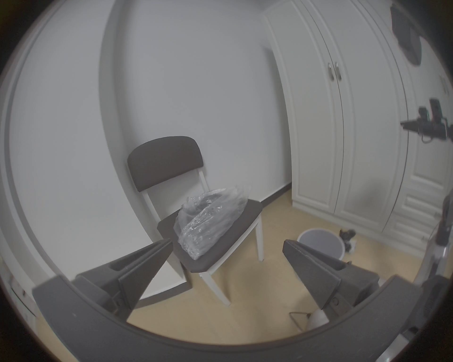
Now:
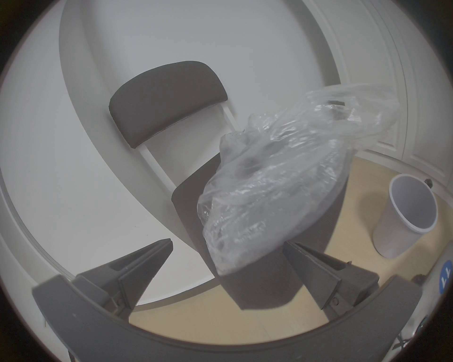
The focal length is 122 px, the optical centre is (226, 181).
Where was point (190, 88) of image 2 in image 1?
[180, 159]
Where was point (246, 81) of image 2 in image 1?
[219, 153]
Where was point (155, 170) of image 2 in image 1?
[150, 208]
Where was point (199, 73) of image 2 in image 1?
[188, 148]
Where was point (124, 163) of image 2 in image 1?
[136, 204]
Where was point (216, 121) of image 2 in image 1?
[192, 178]
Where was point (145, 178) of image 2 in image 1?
[143, 212]
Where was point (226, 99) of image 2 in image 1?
[202, 166]
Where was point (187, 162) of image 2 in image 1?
[168, 202]
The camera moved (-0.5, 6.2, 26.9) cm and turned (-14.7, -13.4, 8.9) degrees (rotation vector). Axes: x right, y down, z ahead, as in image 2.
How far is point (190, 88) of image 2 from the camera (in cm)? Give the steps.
In image 1: (180, 159)
Lens distortion: too large to triangulate
Depth ≈ 32.7 cm
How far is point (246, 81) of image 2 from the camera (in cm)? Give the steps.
In image 1: (219, 153)
Lens distortion: too large to triangulate
Depth ≈ 45.3 cm
